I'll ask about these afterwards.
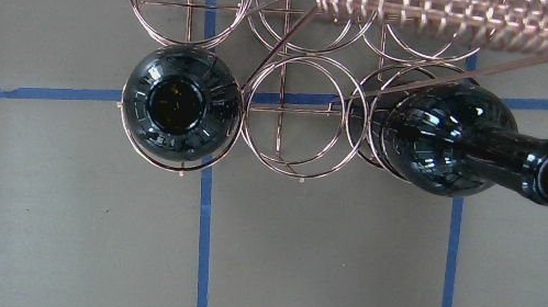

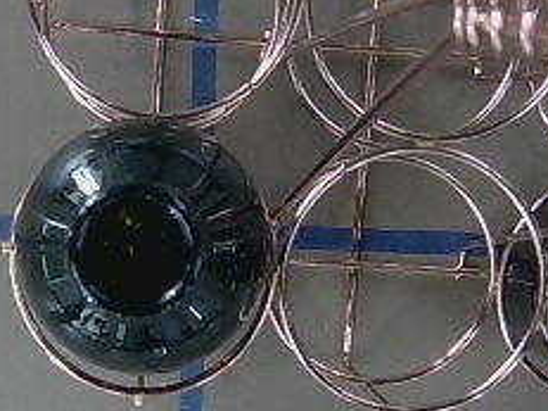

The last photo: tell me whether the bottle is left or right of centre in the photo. left
